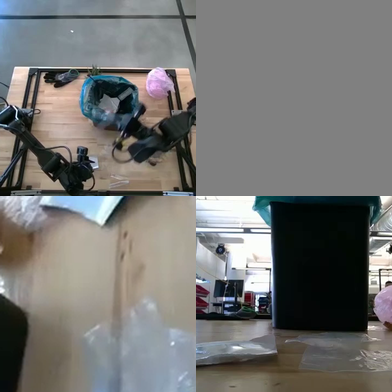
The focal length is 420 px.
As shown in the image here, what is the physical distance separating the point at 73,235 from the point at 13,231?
0.073 metres

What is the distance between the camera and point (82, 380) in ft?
1.050

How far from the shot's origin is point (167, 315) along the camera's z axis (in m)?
0.308

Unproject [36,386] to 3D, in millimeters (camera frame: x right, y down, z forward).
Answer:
(-46, 72, 341)

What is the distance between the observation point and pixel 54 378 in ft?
1.099

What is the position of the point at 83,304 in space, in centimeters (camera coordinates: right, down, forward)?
(-1.0, 0.9, 35.5)

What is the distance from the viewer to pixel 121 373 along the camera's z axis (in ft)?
1.001

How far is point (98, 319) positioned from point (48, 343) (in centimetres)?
4.7

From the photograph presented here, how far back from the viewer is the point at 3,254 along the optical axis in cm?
43.6

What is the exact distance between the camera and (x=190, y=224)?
0.336 metres

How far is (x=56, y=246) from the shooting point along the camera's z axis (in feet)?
1.324

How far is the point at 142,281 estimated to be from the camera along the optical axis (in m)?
0.335

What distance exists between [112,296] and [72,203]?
109mm

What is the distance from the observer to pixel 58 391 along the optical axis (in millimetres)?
327

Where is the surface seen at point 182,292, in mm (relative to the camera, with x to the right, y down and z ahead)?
(62, -2, 309)
